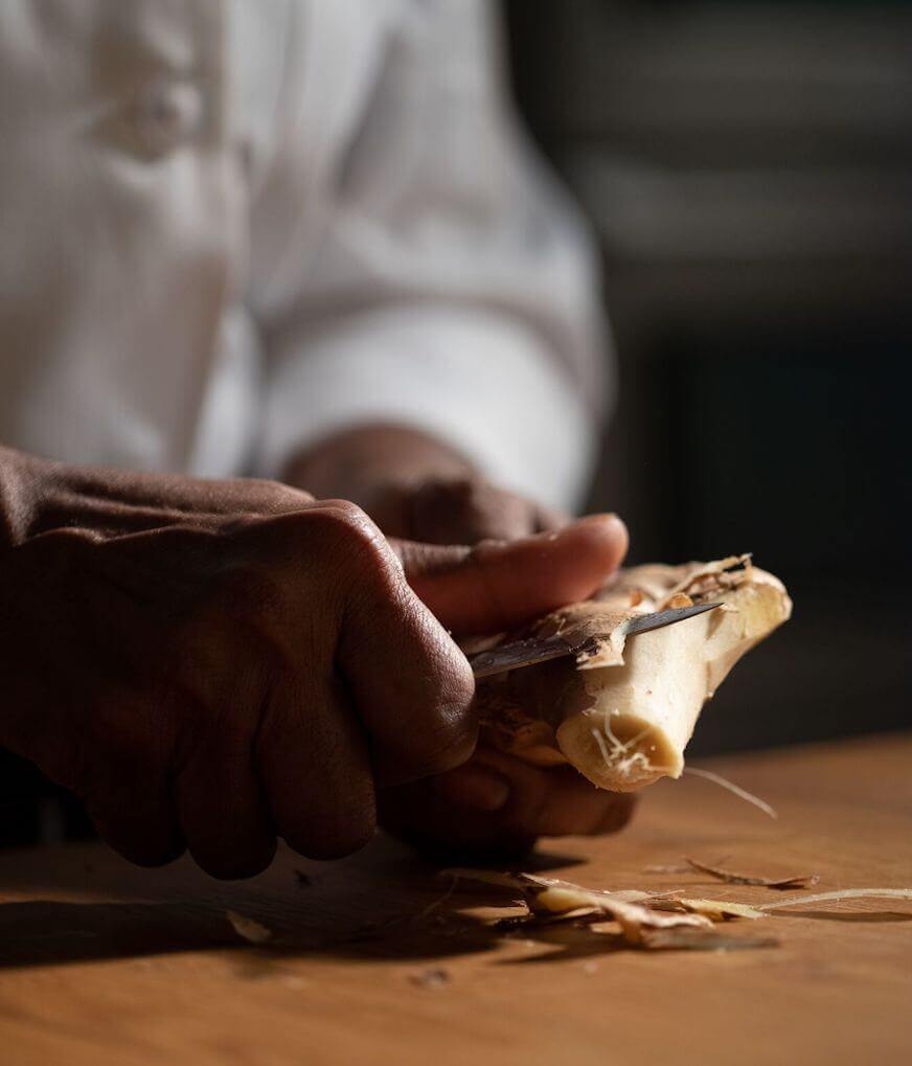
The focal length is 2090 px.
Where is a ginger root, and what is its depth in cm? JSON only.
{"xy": [636, 675], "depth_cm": 41.4}
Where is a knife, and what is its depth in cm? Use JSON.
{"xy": [565, 649], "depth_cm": 41.8}
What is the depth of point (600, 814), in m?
0.476
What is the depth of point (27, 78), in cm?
60.5
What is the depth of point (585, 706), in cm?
40.9
